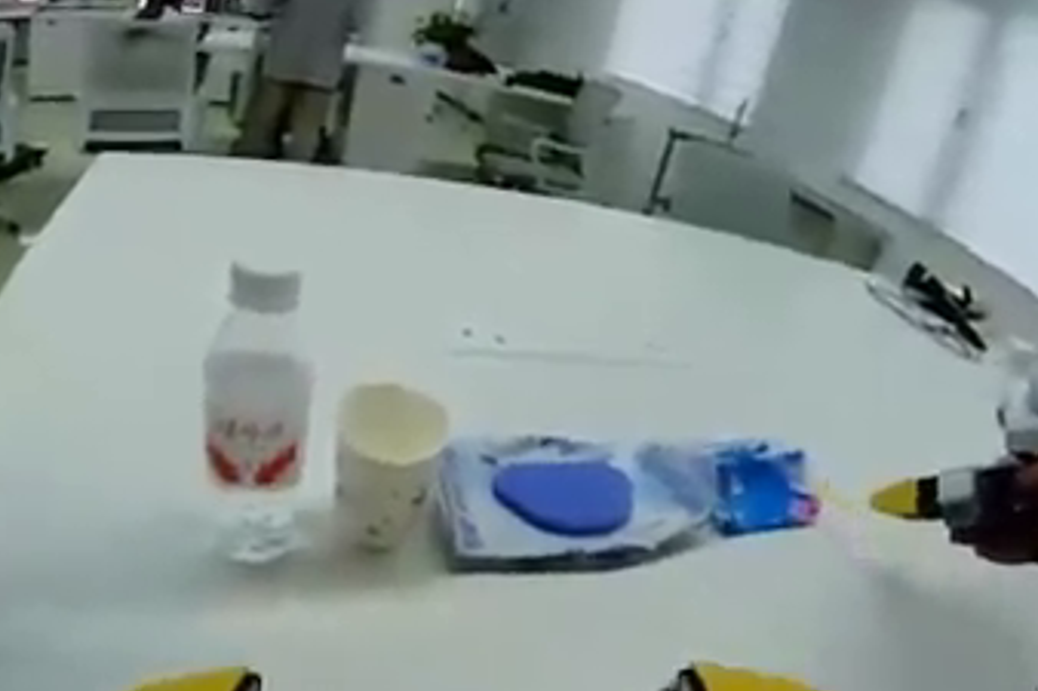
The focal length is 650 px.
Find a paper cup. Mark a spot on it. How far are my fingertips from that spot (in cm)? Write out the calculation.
Where the fingertips would meet: at (456, 645), depth ~ 12.4 cm
Paper cup: at (391, 425), depth ~ 37.9 cm
Ahead = object depth - fingertip depth = 37.9 - 12.4 = 25.5 cm
Right of the fingertips ~ -4.3 cm
Down from the fingertips ~ -3.2 cm
Straight-line distance = sqrt(ahead**2 + right**2 + down**2) = sqrt(25.5**2 + (-4.3)**2 + (-3.2)**2) = 26.1 cm
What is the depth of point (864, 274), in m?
1.565
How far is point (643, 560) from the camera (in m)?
0.442
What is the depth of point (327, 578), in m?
0.367
